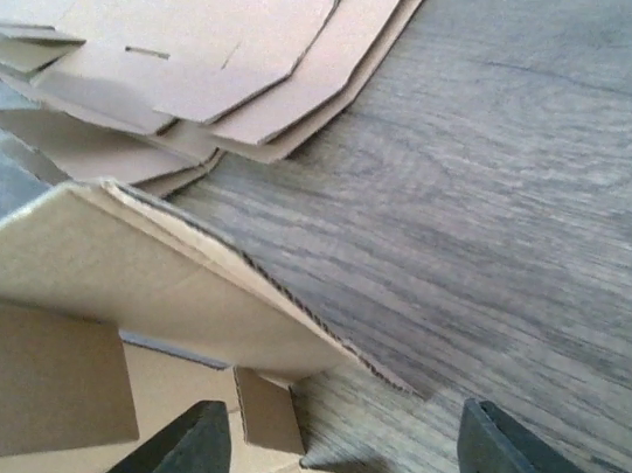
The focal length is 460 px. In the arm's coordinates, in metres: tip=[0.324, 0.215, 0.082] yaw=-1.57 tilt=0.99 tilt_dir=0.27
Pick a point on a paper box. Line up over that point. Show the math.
Paper box: at (98, 255)
Spot straight below the gripper: (421, 460)
Offset right in the image ≈ -0.035 m
Offset up in the image ≈ 0.027 m
Image right, in the arm's axes = (cos(yaw), sin(yaw)) = (cos(-1.57), sin(-1.57)) = (0.001, -1.000)
Image up, in the arm's axes = (-sin(yaw), cos(yaw)) = (1.000, 0.001)
Move = offset right · image right + offset up · image up = -0.035 · (0.001, -1.000) + 0.027 · (1.000, 0.001) = (0.027, 0.035) m
Goal = tip + move = (0.324, 0.215) + (0.027, 0.035) = (0.351, 0.250) m
Distance to move = √(0.027² + 0.035²) = 0.044 m
Lined up to begin with (within 0.02 m)? 0.044 ≥ 0.02, so no
